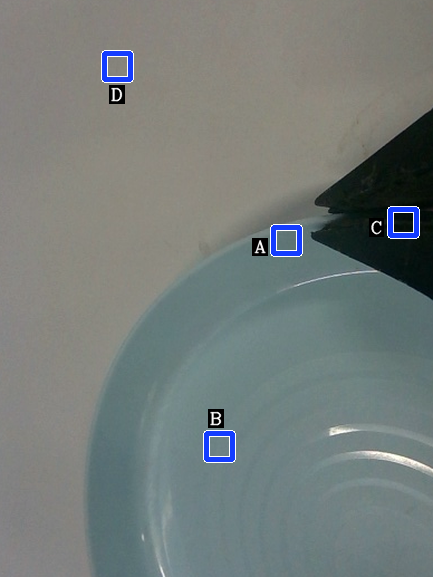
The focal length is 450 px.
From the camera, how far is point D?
about 18 cm

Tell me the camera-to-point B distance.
about 14 cm

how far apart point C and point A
about 5 cm

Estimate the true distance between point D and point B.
about 15 cm

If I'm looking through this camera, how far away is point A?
about 12 cm

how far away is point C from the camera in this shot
about 8 cm

